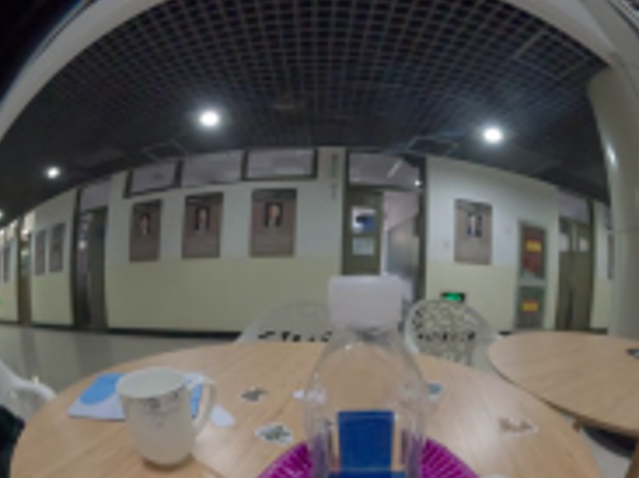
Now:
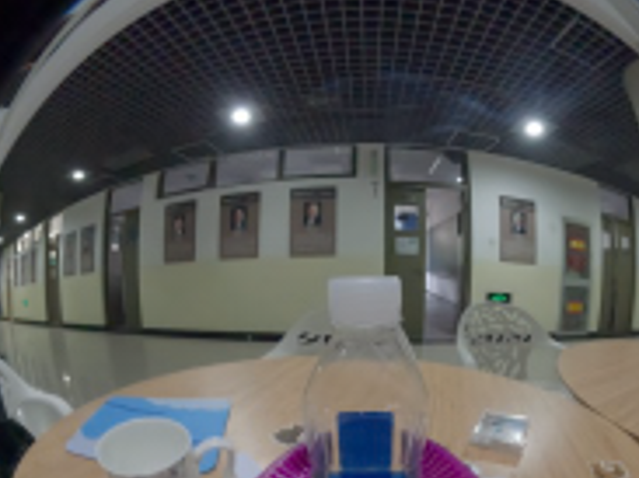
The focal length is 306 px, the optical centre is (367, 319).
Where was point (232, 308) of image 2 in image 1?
[193, 307]
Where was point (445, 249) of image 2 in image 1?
[401, 250]
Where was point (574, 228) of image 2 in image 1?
[530, 231]
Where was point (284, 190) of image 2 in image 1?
[246, 190]
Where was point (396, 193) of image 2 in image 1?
[354, 196]
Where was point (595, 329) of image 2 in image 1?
[550, 327]
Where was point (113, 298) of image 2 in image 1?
[81, 297]
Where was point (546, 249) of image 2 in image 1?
[501, 250]
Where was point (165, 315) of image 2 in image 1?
[130, 314]
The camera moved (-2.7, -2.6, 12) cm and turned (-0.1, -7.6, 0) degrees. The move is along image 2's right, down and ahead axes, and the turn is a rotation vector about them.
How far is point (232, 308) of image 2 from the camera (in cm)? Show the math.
Match in image 1: (193, 307)
Lens distortion: too large to triangulate
Depth by eye ≈ 374.6 cm
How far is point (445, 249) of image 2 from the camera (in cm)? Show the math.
Match in image 1: (401, 250)
Lens distortion: small
With the camera's turn undone = (401, 250) rotated by (0.1, 7.6, 0) degrees = (443, 248)
Parallax in x = 443 − 445 = -2 px, too small to triangulate
Depth by eye ≈ 378.6 cm
